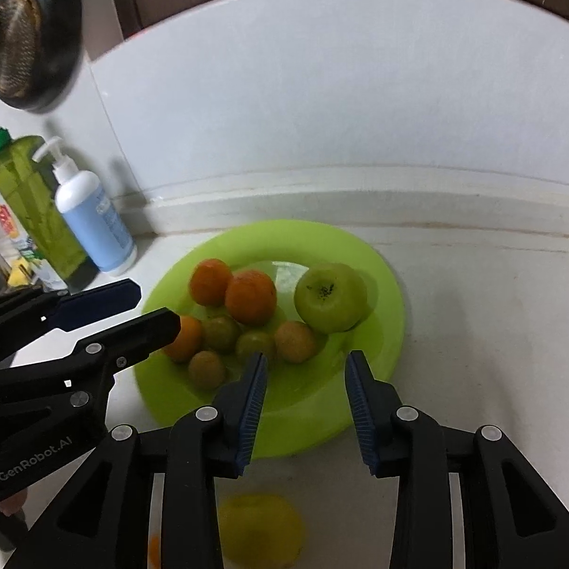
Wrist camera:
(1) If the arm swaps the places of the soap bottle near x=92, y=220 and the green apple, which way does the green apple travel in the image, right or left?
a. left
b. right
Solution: a.
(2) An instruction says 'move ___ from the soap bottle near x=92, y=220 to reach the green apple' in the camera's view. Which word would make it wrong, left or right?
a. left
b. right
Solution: a.
